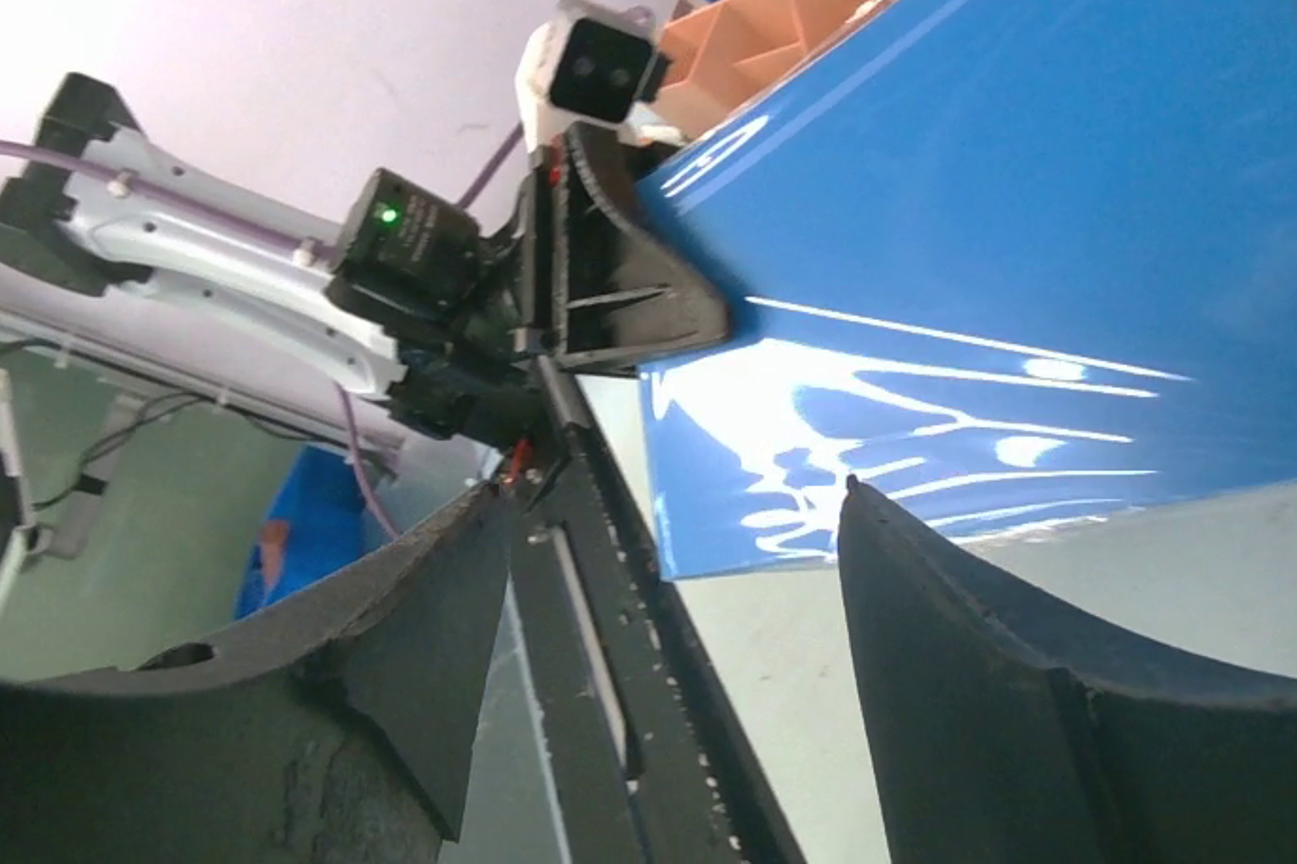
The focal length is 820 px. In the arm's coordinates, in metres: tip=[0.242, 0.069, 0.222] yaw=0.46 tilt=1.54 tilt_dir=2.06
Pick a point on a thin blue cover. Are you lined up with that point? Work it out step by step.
Thin blue cover: at (1025, 225)
Where the gripper would land if it went straight down: (1184, 714)
Error right in the picture: about 0.056 m, after correcting for the viewing angle (in raw pixels, the point is left of the landing spot)
Error up in the picture: about 0.074 m
Picture right, in the arm's axes = (cos(yaw), sin(yaw)) = (cos(0.46), sin(0.46)) = (0.896, 0.444)
Picture up, in the arm's axes = (-sin(yaw), cos(yaw)) = (-0.444, 0.896)
Move = error right * picture right + error up * picture up = 0.056 * (0.896, 0.444) + 0.074 * (-0.444, 0.896) = (0.017, 0.091) m
Target = tip + move = (0.242, 0.069) + (0.017, 0.091) = (0.259, 0.160) m
Distance to move = sqrt(0.017^2 + 0.091^2) = 0.093 m
Lined up (within 0.02 m)? 0.093 >= 0.02, so no
